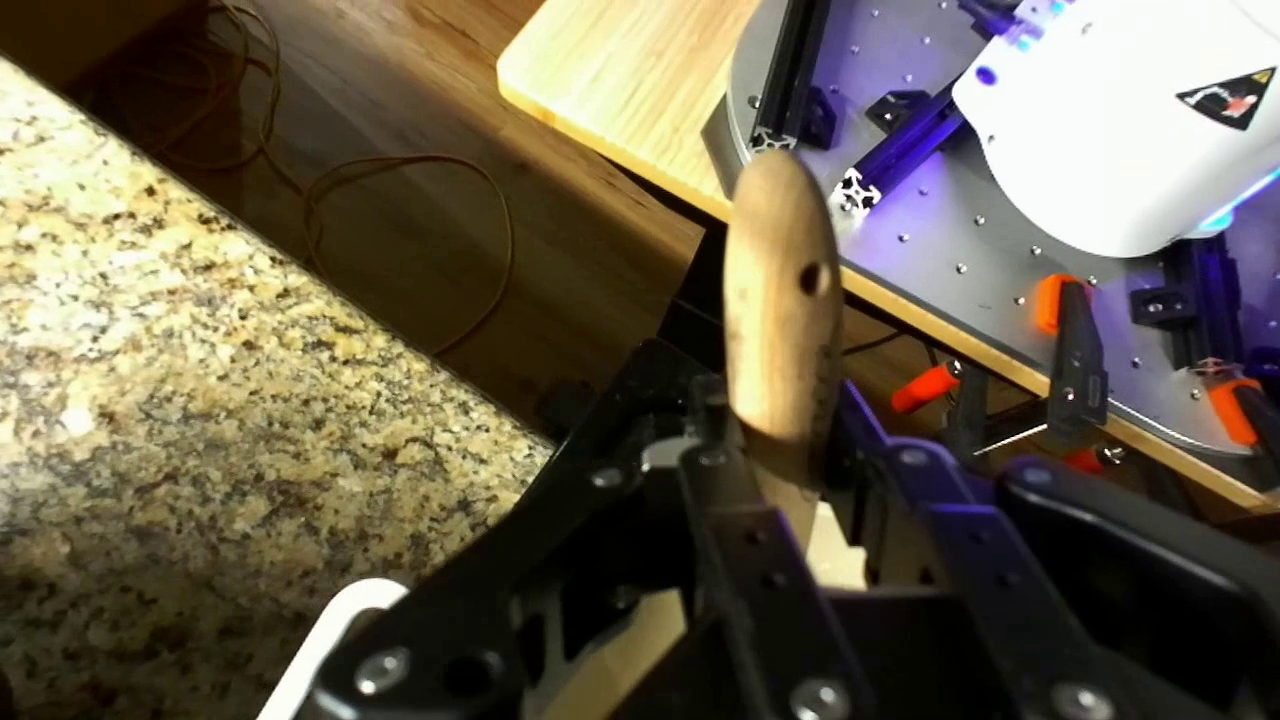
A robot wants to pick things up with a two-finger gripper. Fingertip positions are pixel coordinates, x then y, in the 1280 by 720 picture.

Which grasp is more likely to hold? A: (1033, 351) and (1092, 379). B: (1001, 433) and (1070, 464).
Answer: A

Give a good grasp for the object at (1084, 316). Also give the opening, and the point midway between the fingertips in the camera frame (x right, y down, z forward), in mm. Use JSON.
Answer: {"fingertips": [[1017, 331], [1109, 367]], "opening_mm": 58, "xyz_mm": [246, -7, 431]}

